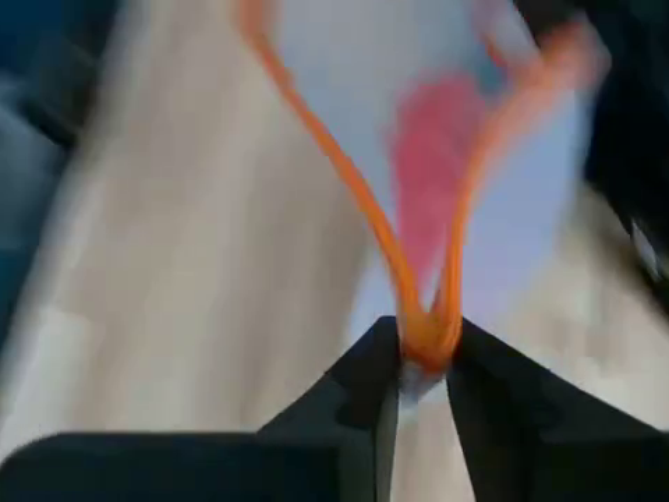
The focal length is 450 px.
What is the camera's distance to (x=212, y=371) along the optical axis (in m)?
0.284

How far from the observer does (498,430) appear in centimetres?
6.9

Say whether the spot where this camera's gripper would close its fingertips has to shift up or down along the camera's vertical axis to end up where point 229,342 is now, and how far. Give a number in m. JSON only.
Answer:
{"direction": "down", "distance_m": 0.038}

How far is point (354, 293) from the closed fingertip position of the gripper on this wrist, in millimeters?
196

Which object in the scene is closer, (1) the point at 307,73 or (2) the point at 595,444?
(2) the point at 595,444

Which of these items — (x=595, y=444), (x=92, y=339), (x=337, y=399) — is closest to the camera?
(x=595, y=444)

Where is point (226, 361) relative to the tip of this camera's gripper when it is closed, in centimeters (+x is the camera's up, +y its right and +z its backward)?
(-5.0, -8.7, -17.9)

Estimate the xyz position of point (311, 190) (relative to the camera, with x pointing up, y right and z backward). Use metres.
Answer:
(0.042, -0.015, -0.317)

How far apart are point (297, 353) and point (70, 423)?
13.4 centimetres

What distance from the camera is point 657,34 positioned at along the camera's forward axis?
0.308m

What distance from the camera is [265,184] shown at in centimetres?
31.6

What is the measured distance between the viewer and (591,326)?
1.023 ft

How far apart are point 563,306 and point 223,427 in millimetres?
246

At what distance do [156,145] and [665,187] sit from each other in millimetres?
354

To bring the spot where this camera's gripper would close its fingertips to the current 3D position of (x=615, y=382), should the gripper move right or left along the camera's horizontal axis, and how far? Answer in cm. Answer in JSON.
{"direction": "right", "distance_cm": 18.1}

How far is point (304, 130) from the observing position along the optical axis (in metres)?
0.328

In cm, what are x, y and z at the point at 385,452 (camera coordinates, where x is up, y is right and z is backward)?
(-3.0, 0.8, -6.6)

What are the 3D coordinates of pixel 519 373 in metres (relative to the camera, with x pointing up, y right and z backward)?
(-0.020, 0.030, -0.071)

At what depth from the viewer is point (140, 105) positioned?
32.1 cm

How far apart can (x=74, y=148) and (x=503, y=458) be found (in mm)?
326

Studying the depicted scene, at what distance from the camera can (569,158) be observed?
1.128 ft

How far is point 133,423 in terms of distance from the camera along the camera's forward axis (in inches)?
10.80

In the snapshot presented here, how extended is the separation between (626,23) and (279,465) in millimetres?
368

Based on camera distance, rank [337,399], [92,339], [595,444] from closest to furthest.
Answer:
[595,444] < [337,399] < [92,339]

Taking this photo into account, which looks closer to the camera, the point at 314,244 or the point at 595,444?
the point at 595,444

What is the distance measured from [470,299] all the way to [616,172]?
0.140 m

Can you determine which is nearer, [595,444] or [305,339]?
[595,444]
